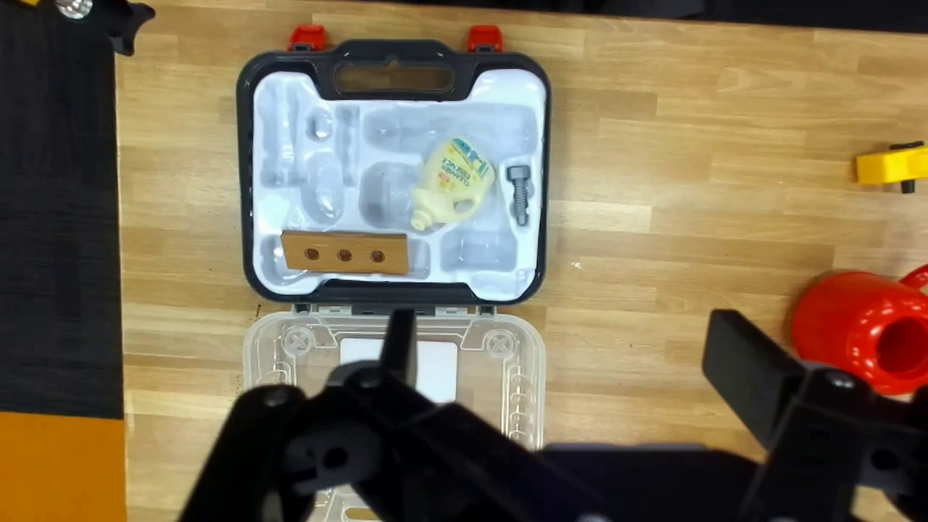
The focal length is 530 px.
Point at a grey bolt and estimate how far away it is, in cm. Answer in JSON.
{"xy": [519, 193], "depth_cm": 48.7}
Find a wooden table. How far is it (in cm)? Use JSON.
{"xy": [637, 217], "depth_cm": 53.9}
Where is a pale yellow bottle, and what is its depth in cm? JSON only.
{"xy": [454, 181], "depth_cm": 45.8}
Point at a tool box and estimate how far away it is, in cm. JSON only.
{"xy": [245, 189], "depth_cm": 48.5}
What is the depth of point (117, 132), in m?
0.526
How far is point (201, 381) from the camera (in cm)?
57.2
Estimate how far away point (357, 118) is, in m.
0.472
